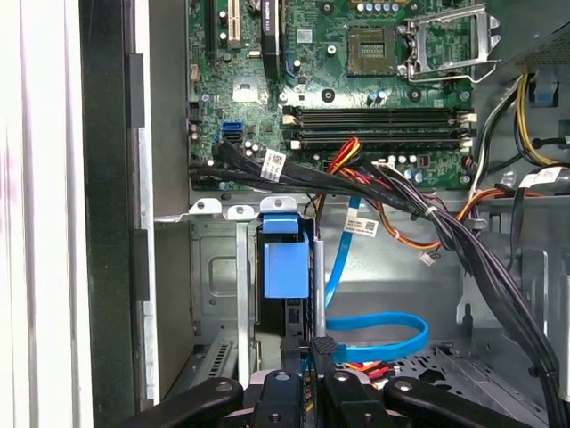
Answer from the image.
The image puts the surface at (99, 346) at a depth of 6 in.
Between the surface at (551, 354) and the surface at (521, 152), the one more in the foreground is the surface at (551, 354).
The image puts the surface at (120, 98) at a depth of 6 in.
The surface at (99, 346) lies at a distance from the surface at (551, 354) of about 9 in.
